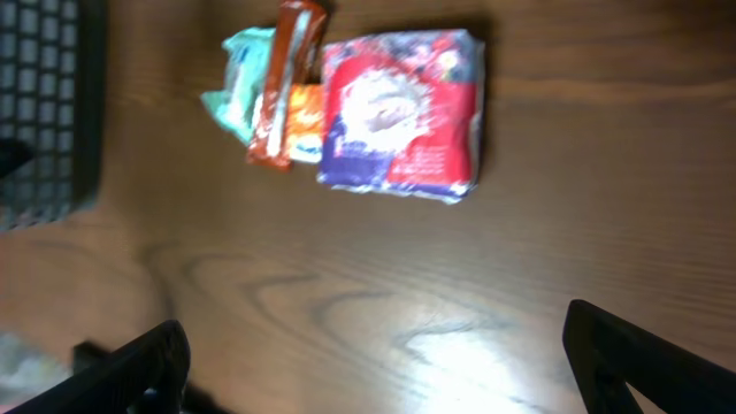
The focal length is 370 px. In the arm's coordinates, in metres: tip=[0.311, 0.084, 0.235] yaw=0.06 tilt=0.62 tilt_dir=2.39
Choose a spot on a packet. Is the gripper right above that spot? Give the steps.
Packet: at (403, 76)
Where the gripper would land: (493, 250)
Offset right in the picture ≈ -0.056 m
Offset up in the picture ≈ 0.133 m
Picture right, in the arm's axes = (cos(yaw), sin(yaw)) = (cos(0.06), sin(0.06)) = (0.998, 0.060)
Picture up, in the arm's axes = (-sin(yaw), cos(yaw)) = (-0.060, 0.998)
Move = offset right × picture right + offset up × picture up = -0.056 × (0.998, 0.060) + 0.133 × (-0.060, 0.998) = (-0.064, 0.129) m
Target = tip + move = (0.311, 0.084) + (-0.064, 0.129) = (0.247, 0.213) m
Distance to move = √((-0.064)² + 0.129²) = 0.144 m
Lined up (within 0.02 m)? 0.144 ≥ 0.02, so no
